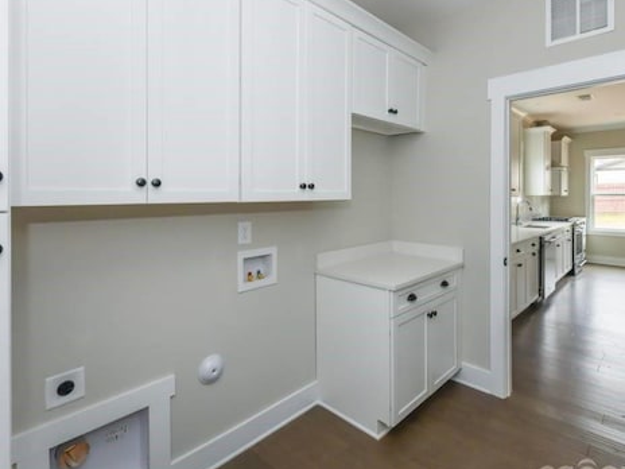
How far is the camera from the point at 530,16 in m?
2.09

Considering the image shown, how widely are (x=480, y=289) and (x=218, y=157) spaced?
6.34 feet

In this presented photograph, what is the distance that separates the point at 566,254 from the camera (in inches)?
204

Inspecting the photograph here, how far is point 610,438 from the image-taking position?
6.18ft

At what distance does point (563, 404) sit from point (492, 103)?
200cm

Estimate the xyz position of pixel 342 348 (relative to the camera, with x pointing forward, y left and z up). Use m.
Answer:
(2.22, -0.20, -0.69)

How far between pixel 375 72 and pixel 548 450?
2.32 meters

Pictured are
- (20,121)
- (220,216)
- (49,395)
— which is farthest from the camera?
(220,216)

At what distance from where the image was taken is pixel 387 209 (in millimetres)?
2878

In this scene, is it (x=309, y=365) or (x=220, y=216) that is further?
(x=309, y=365)

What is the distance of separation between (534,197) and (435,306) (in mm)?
4805

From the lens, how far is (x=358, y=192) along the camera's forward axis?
8.62 feet

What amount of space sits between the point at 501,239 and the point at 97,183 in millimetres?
2214

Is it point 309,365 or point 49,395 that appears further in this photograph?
point 309,365

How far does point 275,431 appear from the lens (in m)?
2.14

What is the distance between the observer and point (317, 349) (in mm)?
2381

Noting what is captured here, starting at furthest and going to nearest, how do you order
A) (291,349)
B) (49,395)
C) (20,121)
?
(291,349), (49,395), (20,121)

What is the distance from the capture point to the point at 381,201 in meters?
2.82

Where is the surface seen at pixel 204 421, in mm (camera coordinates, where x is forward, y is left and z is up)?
(1859, 520, -914)

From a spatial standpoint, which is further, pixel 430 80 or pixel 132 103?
pixel 430 80

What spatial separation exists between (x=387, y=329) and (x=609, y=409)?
1.57m

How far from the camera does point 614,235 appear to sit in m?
6.13

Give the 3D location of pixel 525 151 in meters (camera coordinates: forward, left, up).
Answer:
(5.23, -3.30, 1.28)
